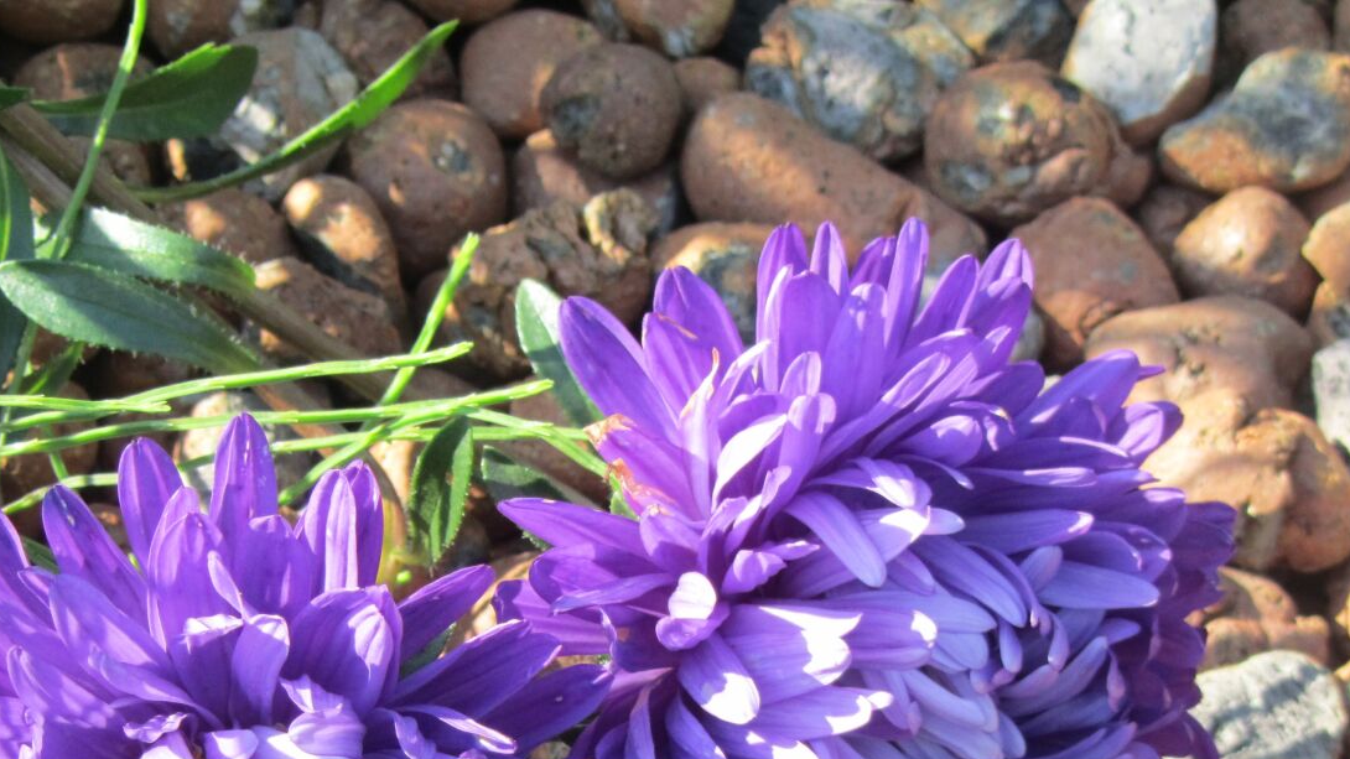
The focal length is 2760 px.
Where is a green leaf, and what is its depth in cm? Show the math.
Location: (325, 125)
Endpoints: (162, 201), (455, 26)
Apparent size = √((455 − 162)² + (201 − 26)²) = 341 px
Real size ≈ 4.5 cm
Depth = focal length × real size ÷ apparent size = 2760 × 4.5 ÷ 341 = 36.4 cm
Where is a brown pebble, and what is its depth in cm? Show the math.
Location: (801, 178)
Endpoints: (688, 139), (980, 238)
Apparent size = √((980 − 688)² + (238 − 139)²) = 308 px
Real size ≈ 4.6 cm
Depth = focal length × real size ÷ apparent size = 2760 × 4.6 ÷ 308 = 41.2 cm
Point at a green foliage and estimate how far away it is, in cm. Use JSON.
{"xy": [120, 313], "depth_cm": 33.8}
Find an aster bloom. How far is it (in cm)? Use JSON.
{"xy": [867, 656], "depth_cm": 29.8}
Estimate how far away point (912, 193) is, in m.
0.41
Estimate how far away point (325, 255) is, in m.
0.40
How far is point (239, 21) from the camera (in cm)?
42.8
